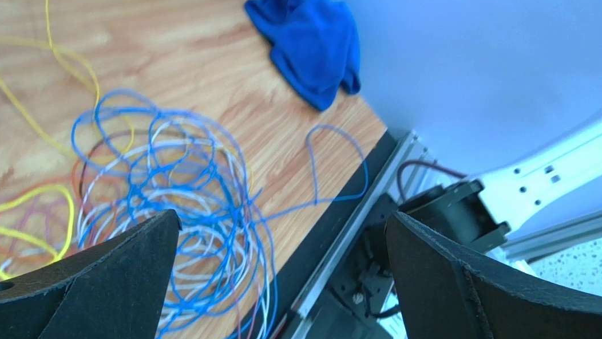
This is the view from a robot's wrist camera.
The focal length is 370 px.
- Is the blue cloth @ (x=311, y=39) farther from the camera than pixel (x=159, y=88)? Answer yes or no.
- yes
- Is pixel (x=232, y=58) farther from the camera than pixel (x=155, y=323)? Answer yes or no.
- yes
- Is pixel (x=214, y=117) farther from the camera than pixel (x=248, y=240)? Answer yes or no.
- yes
